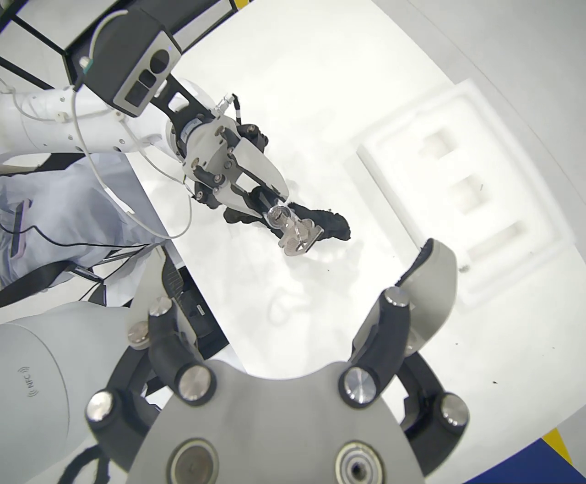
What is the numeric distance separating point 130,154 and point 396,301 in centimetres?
58.9

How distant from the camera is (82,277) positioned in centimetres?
67.1

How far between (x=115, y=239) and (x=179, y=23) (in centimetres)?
79.7

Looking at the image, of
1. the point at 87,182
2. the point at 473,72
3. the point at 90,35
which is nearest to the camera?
the point at 87,182

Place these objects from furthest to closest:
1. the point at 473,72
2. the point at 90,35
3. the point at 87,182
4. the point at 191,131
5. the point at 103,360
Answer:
1. the point at 473,72
2. the point at 90,35
3. the point at 87,182
4. the point at 103,360
5. the point at 191,131

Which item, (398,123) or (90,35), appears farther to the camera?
(90,35)

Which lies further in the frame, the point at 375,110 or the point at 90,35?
the point at 90,35

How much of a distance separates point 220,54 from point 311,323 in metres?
0.582

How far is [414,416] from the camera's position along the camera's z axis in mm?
70

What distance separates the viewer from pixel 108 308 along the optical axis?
41.1 centimetres

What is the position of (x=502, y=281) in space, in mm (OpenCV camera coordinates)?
(344, 77, 322)

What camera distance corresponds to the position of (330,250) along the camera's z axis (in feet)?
1.287

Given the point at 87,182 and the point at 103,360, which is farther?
the point at 87,182

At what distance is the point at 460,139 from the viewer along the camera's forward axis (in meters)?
0.336

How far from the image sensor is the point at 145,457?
0.046 m

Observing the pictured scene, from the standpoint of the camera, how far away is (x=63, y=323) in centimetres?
31.6

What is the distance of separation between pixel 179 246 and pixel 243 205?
0.308 m

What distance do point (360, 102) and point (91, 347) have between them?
62.0cm

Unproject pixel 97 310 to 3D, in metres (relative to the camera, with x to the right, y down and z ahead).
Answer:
(-0.350, 0.143, 0.382)

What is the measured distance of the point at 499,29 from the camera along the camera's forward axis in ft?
2.992

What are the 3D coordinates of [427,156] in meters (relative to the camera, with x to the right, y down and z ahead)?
(0.230, -0.126, 0.346)

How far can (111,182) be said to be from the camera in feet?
1.624

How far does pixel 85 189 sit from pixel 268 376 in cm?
56.4
